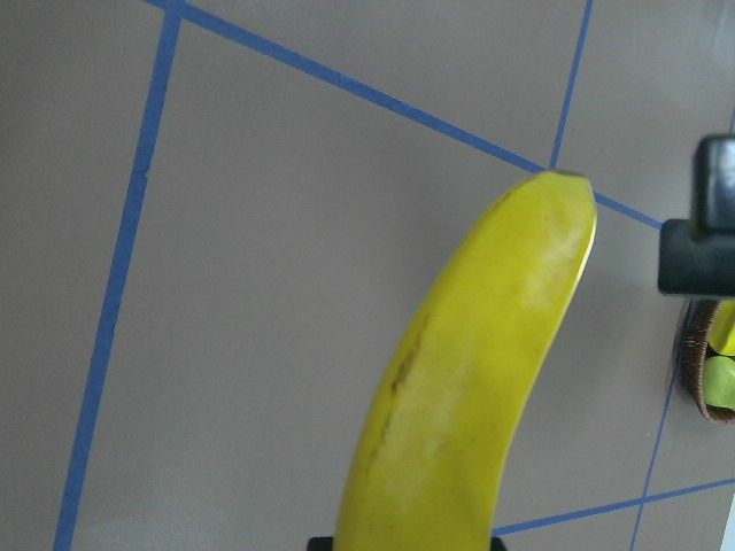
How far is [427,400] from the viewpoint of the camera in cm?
12.8

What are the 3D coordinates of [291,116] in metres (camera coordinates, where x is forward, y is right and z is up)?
(0.380, -0.054, 0.115)

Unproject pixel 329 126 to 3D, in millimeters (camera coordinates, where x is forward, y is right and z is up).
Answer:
(399, -29, 113)

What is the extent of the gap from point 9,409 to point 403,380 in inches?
11.14

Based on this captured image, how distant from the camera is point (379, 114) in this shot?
1.389ft

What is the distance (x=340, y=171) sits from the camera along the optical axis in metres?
0.411

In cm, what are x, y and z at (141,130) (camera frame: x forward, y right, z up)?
(32.5, -13.7, 9.0)

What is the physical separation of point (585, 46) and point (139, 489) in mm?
579

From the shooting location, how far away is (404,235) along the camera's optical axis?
1.502 feet

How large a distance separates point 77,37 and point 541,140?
418 millimetres

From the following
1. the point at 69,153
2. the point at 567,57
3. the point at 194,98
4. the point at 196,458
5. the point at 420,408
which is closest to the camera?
the point at 420,408

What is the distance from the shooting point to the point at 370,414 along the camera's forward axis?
13.5 centimetres

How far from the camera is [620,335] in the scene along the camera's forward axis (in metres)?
0.695

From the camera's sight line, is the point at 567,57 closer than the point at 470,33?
No

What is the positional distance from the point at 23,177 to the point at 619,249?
62.2 centimetres

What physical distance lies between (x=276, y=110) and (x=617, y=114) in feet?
1.414

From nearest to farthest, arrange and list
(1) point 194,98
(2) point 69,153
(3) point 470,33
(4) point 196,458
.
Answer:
(2) point 69,153, (1) point 194,98, (4) point 196,458, (3) point 470,33

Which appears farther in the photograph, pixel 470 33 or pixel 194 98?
pixel 470 33

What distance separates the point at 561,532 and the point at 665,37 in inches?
24.84

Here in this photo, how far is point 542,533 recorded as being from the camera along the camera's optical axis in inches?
25.92

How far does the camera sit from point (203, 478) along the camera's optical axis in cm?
38.5

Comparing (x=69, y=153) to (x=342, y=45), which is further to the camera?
(x=342, y=45)

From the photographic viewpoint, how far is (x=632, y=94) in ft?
2.044
